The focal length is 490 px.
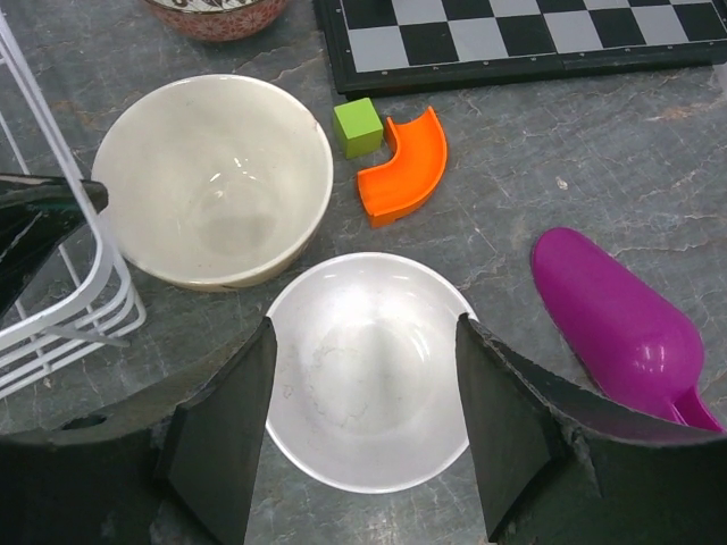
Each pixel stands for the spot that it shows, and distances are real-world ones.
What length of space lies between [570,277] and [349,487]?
175 millimetres

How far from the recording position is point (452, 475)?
0.863 ft

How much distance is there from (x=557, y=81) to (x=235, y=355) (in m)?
0.340

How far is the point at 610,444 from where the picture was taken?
54 millimetres

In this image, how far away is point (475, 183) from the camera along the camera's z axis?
323mm

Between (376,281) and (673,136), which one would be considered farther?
(673,136)

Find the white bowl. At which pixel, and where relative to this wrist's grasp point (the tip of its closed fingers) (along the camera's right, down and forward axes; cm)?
[367, 399], offset (0.2, 5.1, 11.5)

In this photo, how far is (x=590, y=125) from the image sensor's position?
0.346m

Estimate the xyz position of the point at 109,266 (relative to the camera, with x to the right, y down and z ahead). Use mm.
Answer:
(-99, -2, 193)

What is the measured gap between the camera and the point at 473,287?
29.9 centimetres

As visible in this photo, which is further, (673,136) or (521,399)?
(673,136)

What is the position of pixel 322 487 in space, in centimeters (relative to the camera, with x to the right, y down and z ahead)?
(-2.2, 11.3, 25.6)

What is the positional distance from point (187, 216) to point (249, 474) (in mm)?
203

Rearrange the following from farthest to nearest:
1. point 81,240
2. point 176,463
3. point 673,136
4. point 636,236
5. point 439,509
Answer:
1. point 673,136
2. point 636,236
3. point 81,240
4. point 439,509
5. point 176,463

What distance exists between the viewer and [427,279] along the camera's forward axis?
24.7cm

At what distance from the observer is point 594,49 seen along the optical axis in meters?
0.343

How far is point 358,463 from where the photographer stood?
0.771 ft

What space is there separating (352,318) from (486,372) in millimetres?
168
